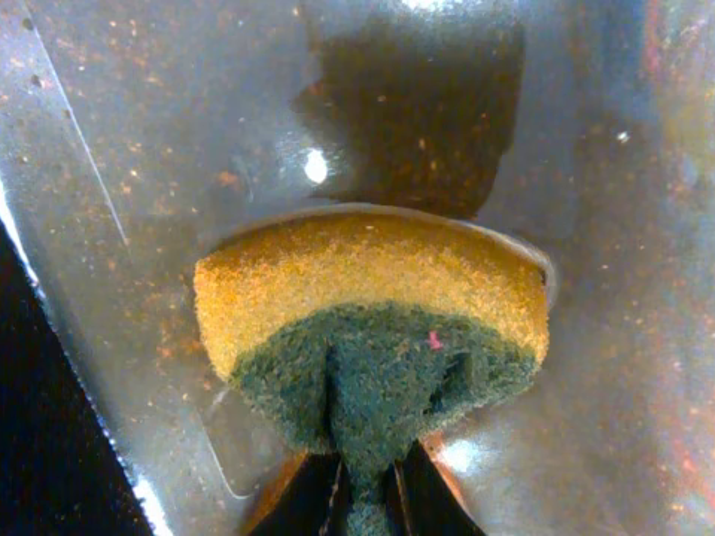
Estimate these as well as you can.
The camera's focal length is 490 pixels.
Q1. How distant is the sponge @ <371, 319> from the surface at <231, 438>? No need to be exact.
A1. I get 5 cm.

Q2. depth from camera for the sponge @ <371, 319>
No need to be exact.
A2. Approximately 7 cm.

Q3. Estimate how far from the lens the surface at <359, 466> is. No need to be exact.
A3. Roughly 8 cm from the viewpoint.

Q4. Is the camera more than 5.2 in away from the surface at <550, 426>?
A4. no

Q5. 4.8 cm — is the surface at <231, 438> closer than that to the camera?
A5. no

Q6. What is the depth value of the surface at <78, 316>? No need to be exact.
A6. Its depth is about 10 cm.

